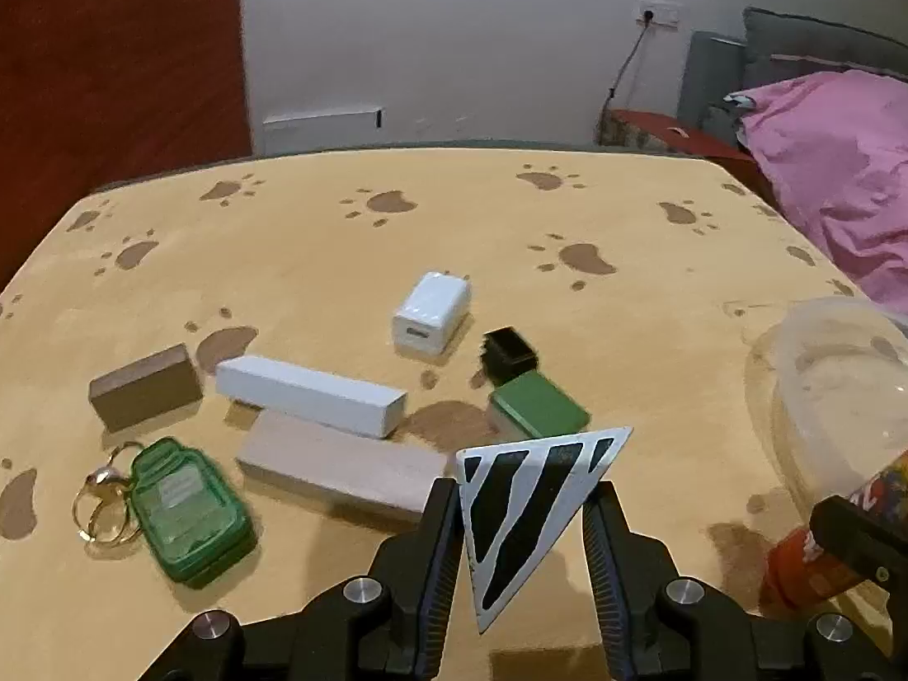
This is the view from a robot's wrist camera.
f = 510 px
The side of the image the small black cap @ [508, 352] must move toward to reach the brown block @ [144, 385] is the left.
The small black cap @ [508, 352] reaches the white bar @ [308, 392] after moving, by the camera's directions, 8.5 centimetres left, 1.8 centimetres down and 3.7 centimetres back.
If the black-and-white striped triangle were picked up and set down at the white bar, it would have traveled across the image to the left.
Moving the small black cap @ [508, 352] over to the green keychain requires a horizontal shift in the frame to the left.
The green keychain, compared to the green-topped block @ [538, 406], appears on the left side in the image.
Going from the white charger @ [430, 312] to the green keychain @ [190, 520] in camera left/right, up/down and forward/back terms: 8.0 centimetres left, 8.7 centimetres down and 10.3 centimetres back.
